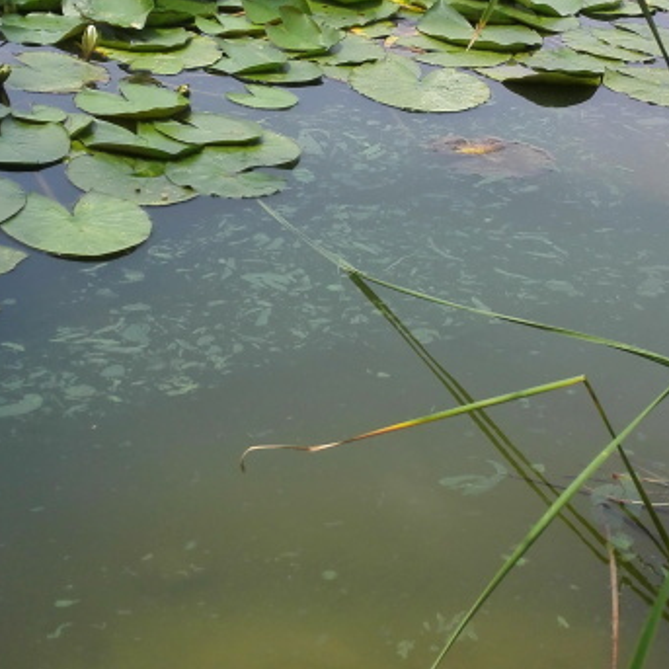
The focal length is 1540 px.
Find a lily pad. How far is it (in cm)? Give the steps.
Location: (80, 225)
Edge pixels: (4, 223), (151, 229)
Size in pixels = √((151 − 4)² + (229 − 223)²) = 147 px
Actual size ≈ 19.0 cm
Depth = focal length × actual size ÷ size in pixels = 1540 × 19.0 ÷ 147 = 199.0 cm
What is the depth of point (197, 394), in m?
1.834
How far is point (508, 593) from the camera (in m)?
1.720
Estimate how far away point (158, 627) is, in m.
1.666
